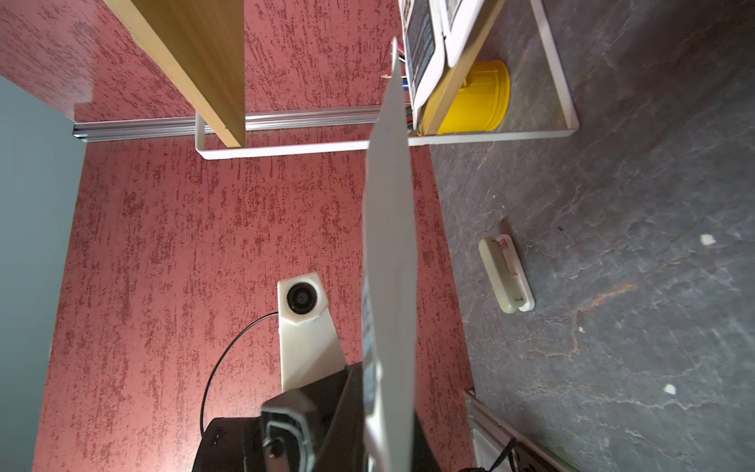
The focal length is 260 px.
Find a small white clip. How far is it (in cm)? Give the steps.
Pixel: (507, 273)
Opposite edges: (489, 280), (522, 268)
Size in the image = √((522 - 489)² + (280 - 268)²) = 35 px
Physical size ≈ 4.7 cm
Depth = focal length · physical size / size in the image = 260 · 4.7 / 35 = 34.9 cm
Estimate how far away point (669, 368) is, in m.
0.21
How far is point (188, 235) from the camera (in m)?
0.69
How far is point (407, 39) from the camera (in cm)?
23.5
